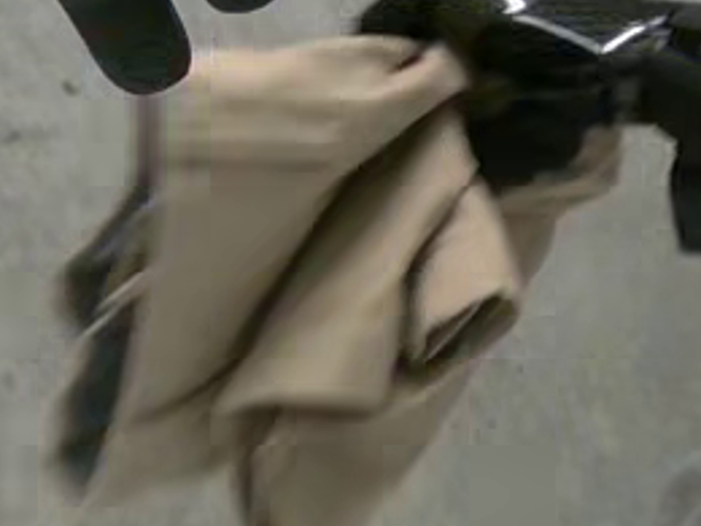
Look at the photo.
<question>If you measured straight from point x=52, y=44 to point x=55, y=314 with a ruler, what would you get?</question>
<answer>206 millimetres</answer>
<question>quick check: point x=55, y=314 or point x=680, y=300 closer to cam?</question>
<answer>Point x=55, y=314</answer>
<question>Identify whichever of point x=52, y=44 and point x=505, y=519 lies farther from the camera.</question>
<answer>Point x=505, y=519</answer>
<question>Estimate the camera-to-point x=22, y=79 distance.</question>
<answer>819 millimetres</answer>
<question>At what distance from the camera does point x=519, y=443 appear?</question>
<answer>1028 millimetres</answer>
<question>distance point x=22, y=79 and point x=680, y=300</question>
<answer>803 millimetres</answer>
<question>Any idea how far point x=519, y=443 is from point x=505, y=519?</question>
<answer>78 millimetres</answer>
